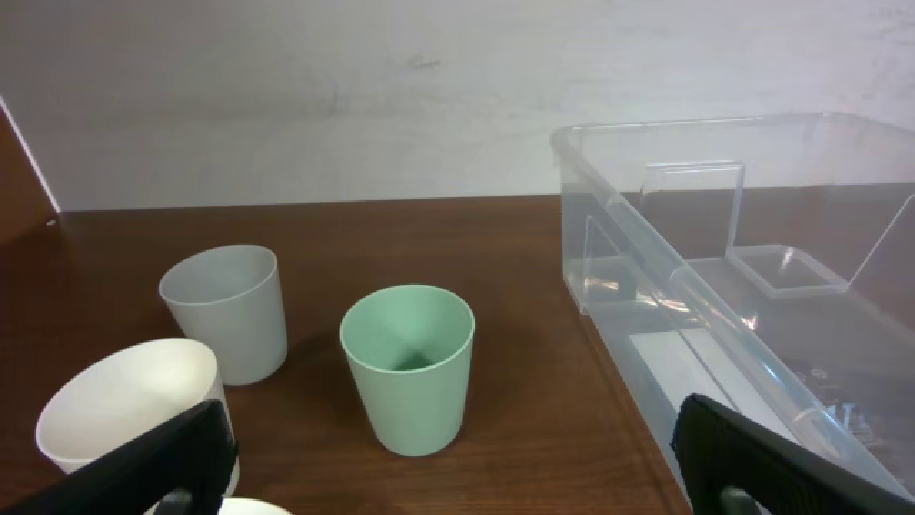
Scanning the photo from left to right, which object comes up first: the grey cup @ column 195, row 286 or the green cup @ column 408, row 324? the grey cup
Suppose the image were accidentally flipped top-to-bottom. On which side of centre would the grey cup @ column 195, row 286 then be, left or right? left
